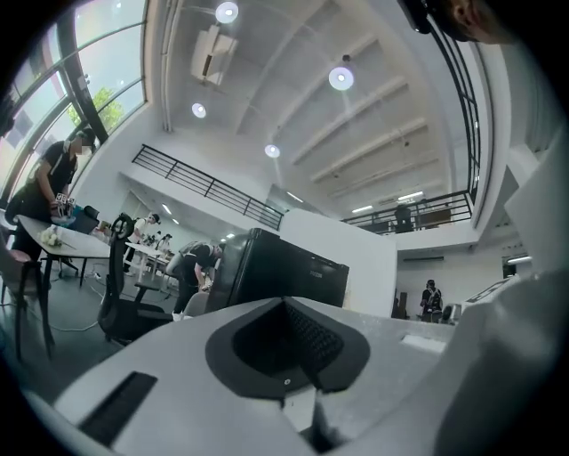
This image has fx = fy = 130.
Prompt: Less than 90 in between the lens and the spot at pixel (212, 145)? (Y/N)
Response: N

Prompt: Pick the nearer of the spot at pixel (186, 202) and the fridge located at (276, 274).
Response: the fridge located at (276, 274)

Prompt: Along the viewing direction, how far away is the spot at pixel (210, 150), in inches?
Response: 173.7 in

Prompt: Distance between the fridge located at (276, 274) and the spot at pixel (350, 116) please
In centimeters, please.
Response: 555.9 cm

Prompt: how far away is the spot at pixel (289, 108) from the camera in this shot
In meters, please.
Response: 3.739 m

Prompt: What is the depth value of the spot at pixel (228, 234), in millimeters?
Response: 5794 mm

